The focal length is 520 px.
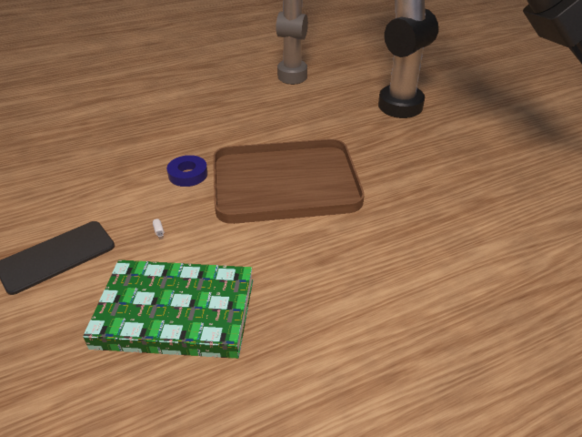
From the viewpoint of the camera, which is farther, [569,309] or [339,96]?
[339,96]

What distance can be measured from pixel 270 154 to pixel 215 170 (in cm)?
11.3

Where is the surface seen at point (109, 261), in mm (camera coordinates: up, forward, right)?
(-65, 787, -273)

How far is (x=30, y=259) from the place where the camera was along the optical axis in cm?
78.0

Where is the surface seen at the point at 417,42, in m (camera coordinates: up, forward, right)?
(0.337, 0.982, 0.243)

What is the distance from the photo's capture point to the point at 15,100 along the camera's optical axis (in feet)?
3.80

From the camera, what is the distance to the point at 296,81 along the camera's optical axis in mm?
1204

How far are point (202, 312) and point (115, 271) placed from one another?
0.491 feet

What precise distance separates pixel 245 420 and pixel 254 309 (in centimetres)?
16.1

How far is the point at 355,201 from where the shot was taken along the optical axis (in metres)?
0.88

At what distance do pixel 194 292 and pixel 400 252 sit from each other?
1.044ft

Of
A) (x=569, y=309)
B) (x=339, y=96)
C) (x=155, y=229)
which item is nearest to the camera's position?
(x=569, y=309)

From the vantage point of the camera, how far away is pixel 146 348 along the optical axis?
658 mm

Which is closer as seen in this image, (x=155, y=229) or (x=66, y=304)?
(x=66, y=304)

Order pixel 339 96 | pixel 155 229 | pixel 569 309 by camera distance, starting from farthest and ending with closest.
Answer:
pixel 339 96 > pixel 155 229 > pixel 569 309

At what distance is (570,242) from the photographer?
2.654ft

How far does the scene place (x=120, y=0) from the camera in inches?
64.43

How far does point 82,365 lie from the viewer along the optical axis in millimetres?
653

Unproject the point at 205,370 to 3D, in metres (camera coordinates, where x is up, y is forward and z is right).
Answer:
(-0.188, 0.645, -0.105)

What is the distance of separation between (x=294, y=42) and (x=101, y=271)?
0.67 meters

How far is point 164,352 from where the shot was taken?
2.171 feet

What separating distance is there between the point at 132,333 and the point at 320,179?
0.43 meters
